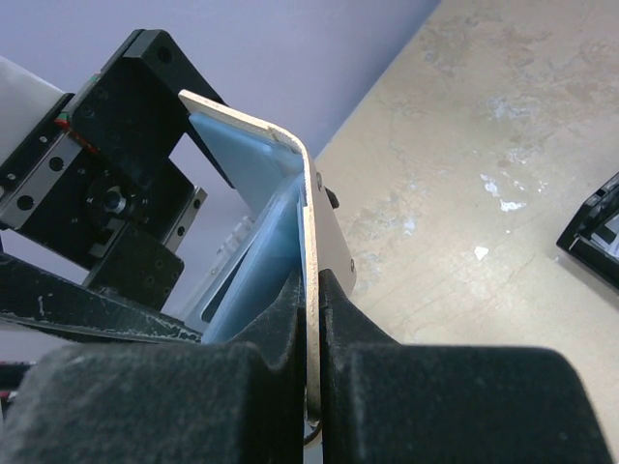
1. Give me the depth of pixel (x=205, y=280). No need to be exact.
Approximately 77 cm.
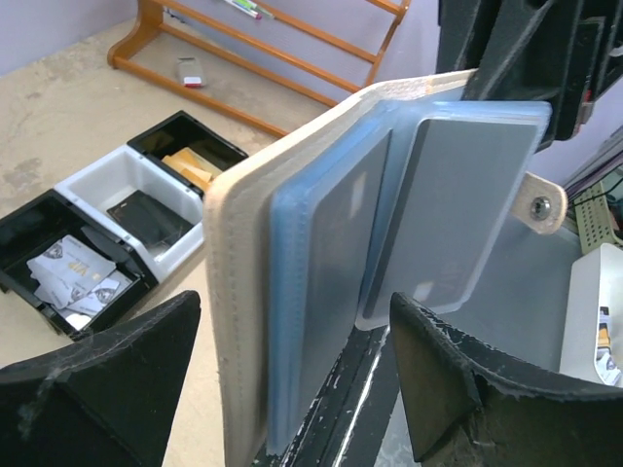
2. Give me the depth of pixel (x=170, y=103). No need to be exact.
Approximately 75 cm.
